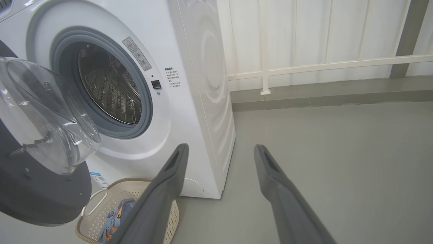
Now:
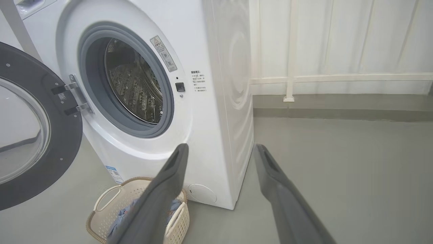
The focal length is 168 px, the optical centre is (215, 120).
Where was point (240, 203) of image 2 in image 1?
[226, 192]
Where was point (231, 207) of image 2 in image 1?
[218, 196]
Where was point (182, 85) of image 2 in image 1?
[158, 83]
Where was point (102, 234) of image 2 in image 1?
[92, 237]
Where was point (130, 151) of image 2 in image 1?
[113, 154]
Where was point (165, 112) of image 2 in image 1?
[144, 111]
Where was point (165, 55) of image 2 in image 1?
[139, 55]
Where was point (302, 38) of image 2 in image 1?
[272, 33]
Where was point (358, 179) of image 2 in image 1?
[330, 158]
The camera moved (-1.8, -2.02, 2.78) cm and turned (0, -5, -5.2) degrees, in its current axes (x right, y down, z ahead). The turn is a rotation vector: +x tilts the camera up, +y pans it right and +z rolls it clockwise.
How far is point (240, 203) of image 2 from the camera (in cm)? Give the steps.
In image 1: (226, 192)
Lens distortion: small
With the camera's turn undone = (226, 192) rotated by (0, 5, 5.2) degrees = (234, 194)
Parallax in y = 194 - 203 = -9 px, too small to triangulate
Estimated depth ≈ 58.5 cm
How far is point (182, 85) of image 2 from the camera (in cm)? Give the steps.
In image 1: (158, 83)
Lens distortion: small
With the camera's turn undone = (158, 83) rotated by (0, 5, 5.2) degrees = (177, 80)
Parallax in x = 177 - 182 = -5 px, too small to triangulate
Estimated depth ≈ 39.3 cm
